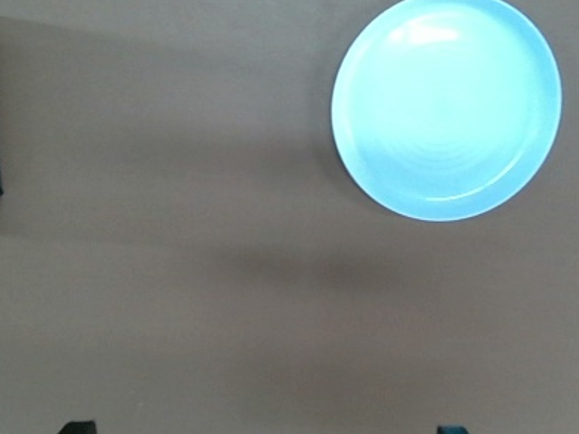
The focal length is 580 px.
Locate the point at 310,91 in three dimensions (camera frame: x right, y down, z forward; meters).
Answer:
(0.018, -0.105, 0.484)

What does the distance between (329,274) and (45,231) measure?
0.854 ft

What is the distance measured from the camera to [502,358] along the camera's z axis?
0.54 m

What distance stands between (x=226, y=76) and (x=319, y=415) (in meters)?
0.34

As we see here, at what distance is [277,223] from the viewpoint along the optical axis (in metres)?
0.52

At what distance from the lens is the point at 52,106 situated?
0.50 metres

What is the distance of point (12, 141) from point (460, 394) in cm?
47.5

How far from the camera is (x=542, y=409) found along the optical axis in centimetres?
55.4

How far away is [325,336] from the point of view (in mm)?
543

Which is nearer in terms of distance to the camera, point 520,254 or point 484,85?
point 484,85

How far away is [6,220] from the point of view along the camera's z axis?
0.53 meters

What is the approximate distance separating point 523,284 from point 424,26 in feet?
0.81

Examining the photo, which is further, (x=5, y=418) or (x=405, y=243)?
(x=5, y=418)

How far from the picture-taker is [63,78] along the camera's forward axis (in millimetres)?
490

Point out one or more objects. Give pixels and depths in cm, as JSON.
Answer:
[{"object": "plate", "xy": [447, 106], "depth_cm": 48.0}]

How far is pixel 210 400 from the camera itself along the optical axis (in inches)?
22.33

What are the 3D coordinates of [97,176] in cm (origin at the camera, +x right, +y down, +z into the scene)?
(-16.8, -3.6, 51.1)

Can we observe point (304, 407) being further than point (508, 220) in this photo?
Yes
